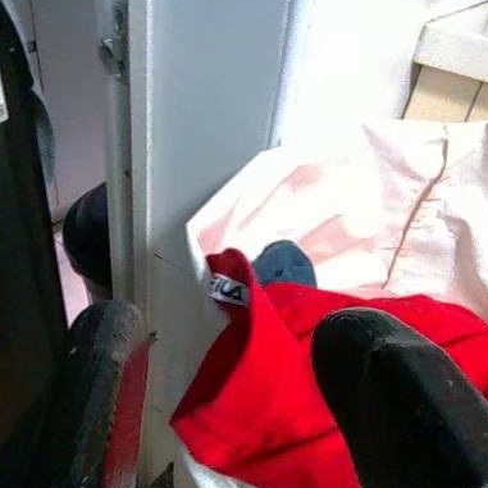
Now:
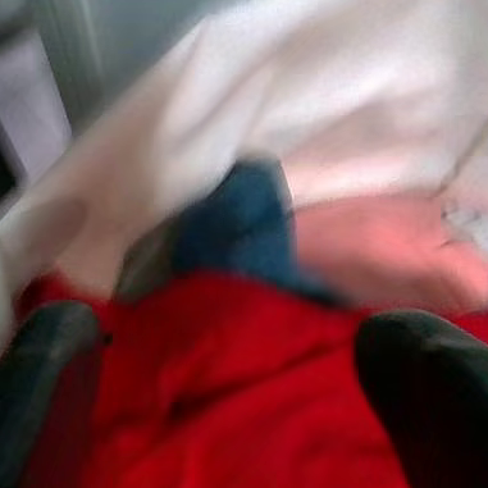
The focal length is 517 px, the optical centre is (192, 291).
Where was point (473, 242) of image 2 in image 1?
hidden
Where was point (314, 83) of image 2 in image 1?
[305, 201]
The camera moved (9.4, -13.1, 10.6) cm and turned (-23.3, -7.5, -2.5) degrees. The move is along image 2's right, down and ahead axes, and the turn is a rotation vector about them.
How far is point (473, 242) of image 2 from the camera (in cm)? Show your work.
Same point in image 1: hidden, so can't triangulate
Estimated depth ≈ 33.4 cm
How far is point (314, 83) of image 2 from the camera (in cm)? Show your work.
Same point in image 1: (305, 201)
Lens distortion: small
Without the rotation = (305, 201) rotated by (23.3, 7.5, 2.5) degrees = (417, -49)
Disparity in y = -49 - 83 = -132 px
Pixels from centre = -49 - 291 = -340 px
Depth = (focal length · move down - pixels from centre · move ahead) / disparity = (517 · (-13.1) - (-340) · 10.6) / (-132) = (-6772.7 - (-3604)) / (-132) = -3168.7 / (-132) = 24.0 cm
